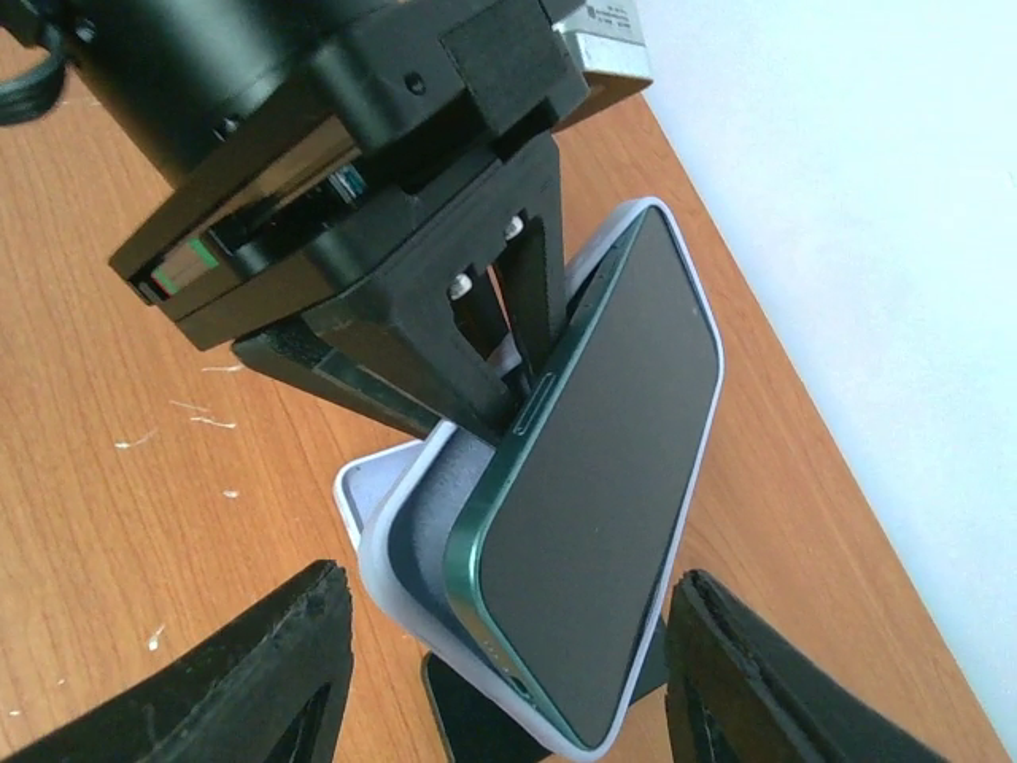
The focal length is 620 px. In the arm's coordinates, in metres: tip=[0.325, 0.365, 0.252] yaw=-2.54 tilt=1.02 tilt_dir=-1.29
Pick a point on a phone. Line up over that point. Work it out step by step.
Phone: pixel (563, 539)
Going straight down, the gripper lands at: (475, 602)
Offset right in the picture ~ 0.023 m
Offset up in the picture ~ 0.014 m
Picture right, in the arm's axes = (cos(yaw), sin(yaw)) = (cos(-2.54), sin(-2.54)) = (-0.824, -0.566)
Picture up, in the arm's axes = (-sin(yaw), cos(yaw)) = (0.566, -0.824)
Move = offset right * picture right + offset up * picture up = 0.023 * (-0.824, -0.566) + 0.014 * (0.566, -0.824) = (-0.011, -0.025) m
Target = tip + move = (0.325, 0.365) + (-0.011, -0.025) = (0.314, 0.340) m
Length of the move = sqrt((-0.011)**2 + (-0.025)**2) = 0.027 m
Lined up to begin with (within 0.02 m)? 0.027 >= 0.02, so no
